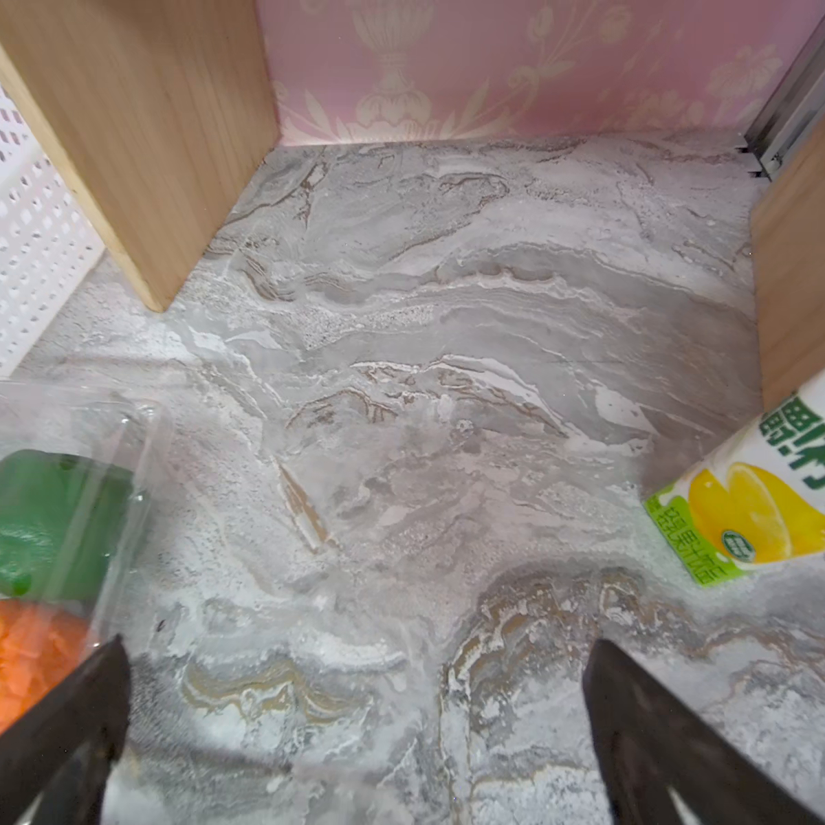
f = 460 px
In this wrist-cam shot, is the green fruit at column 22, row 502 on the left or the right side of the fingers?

I'm going with left.

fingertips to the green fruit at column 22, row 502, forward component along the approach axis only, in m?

Something like 0.097 m.

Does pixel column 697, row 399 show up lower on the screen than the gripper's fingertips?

No.

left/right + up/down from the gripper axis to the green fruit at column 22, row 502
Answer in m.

It's 0.142 m to the left and 0.036 m down.

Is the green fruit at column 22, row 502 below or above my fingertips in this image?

In the image, the green fruit at column 22, row 502 is above the fingertips.

